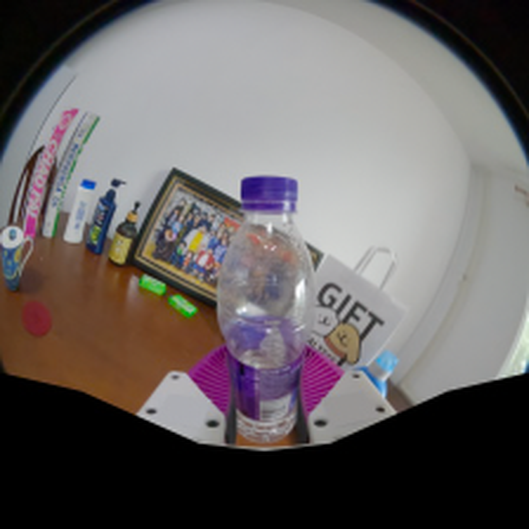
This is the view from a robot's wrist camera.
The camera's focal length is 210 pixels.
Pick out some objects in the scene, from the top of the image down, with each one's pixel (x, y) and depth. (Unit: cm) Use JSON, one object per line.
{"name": "dark blue pump bottle", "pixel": [105, 209], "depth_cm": 44.4}
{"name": "amber pump bottle", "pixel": [126, 232], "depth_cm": 49.5}
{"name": "framed group photo", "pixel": [185, 237], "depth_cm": 62.0}
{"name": "green small box", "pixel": [147, 282], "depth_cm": 52.4}
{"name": "green small box", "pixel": [178, 303], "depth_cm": 53.2}
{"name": "white gift bag", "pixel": [355, 319], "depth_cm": 50.7}
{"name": "blue capped bottle", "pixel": [379, 369], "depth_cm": 35.8}

